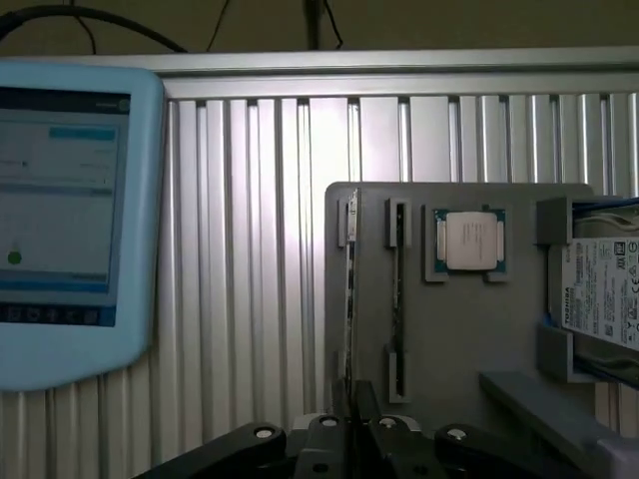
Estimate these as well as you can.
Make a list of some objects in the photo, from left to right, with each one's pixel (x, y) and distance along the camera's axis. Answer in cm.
1. light blue tablet device: [81, 146], 27.5 cm
2. gray plastic tray: [462, 326], 29.8 cm

